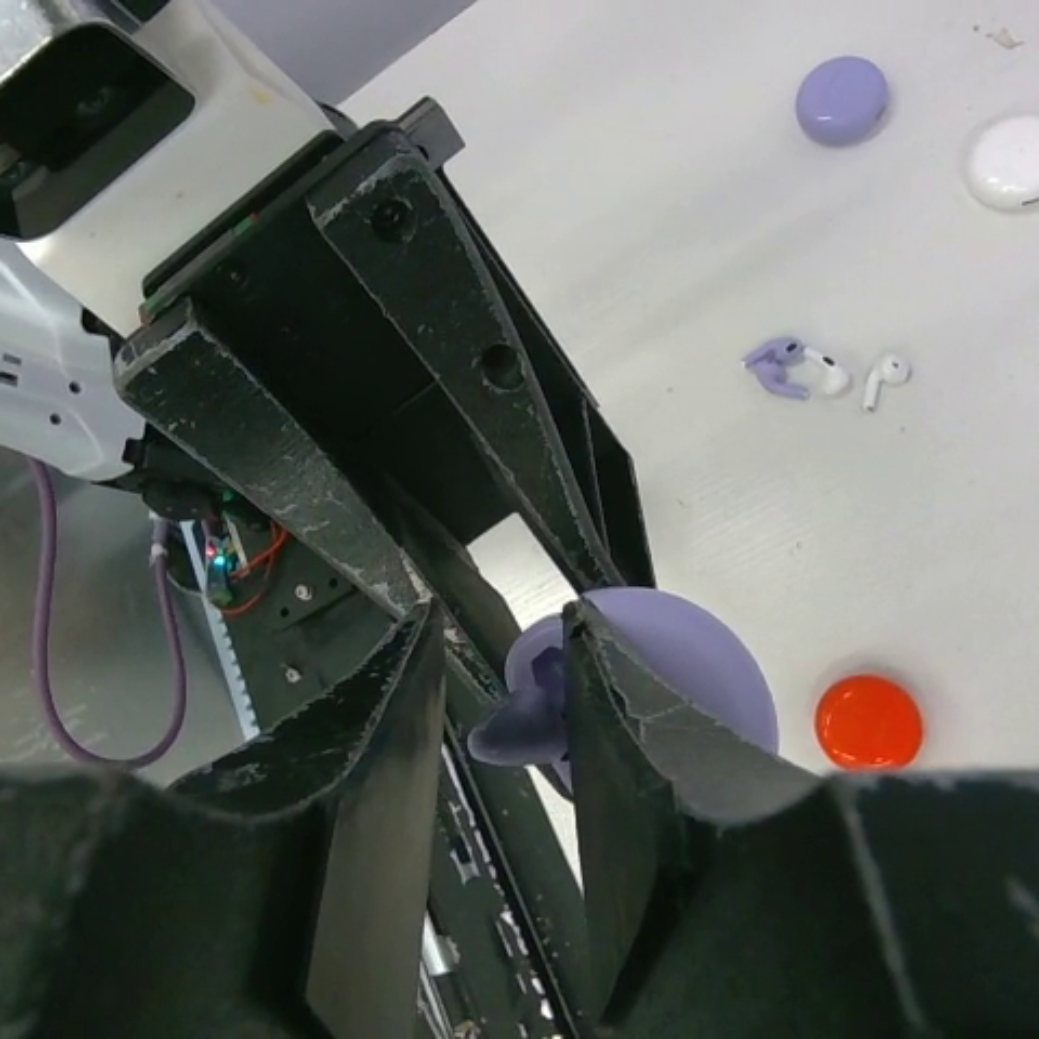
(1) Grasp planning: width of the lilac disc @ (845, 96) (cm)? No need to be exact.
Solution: About 5 centimeters.
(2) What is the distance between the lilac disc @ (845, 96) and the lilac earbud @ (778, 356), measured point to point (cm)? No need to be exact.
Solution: About 16 centimeters.
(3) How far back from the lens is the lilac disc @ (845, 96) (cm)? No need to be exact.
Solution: About 48 centimeters.
